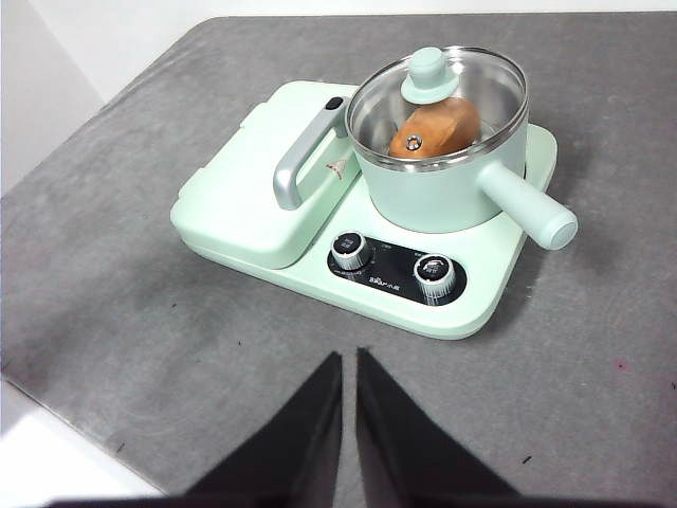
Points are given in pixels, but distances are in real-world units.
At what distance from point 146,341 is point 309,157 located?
0.897 feet

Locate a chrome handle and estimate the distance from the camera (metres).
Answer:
[302, 159], 0.453 metres

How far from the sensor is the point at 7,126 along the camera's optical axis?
1.30m

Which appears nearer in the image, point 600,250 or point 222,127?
point 600,250

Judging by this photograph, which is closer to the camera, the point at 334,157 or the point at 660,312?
the point at 660,312

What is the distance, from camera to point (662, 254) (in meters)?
0.43

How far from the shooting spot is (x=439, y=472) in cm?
7.0

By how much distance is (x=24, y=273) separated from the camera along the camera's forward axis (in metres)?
0.66

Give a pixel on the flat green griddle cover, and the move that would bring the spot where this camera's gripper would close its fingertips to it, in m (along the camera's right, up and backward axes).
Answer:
(264, 180), offset (-0.087, 0.106, -0.378)

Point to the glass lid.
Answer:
(437,90)

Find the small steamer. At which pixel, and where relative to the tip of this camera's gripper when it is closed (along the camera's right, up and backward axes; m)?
(443,180), offset (0.077, 0.088, -0.260)

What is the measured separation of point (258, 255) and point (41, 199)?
0.51 m

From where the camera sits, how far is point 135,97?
0.90m

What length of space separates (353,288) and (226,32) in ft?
2.52

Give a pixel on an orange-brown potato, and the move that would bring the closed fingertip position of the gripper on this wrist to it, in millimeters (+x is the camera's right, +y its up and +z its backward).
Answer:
[437,129], offset (75, 133, -279)

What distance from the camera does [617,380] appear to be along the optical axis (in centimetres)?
37.3

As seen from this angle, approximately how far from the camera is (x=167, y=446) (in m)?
0.44

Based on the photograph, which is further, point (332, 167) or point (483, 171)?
point (332, 167)

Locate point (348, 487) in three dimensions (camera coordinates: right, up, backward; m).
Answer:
(0.001, -0.186, -0.379)

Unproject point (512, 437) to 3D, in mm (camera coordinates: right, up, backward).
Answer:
(127, -142, -369)

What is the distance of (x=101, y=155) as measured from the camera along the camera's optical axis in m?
0.80

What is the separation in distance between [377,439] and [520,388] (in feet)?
1.12
